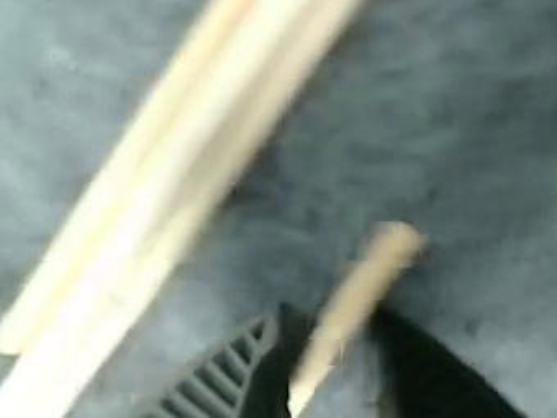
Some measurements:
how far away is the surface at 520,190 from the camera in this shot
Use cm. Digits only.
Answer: 10.6
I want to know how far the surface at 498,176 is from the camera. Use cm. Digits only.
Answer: 10.5
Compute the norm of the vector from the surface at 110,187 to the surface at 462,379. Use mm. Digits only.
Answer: 57
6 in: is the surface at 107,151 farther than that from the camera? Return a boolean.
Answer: False
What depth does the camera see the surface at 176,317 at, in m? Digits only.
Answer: 0.119
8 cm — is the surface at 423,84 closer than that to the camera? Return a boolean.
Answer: False
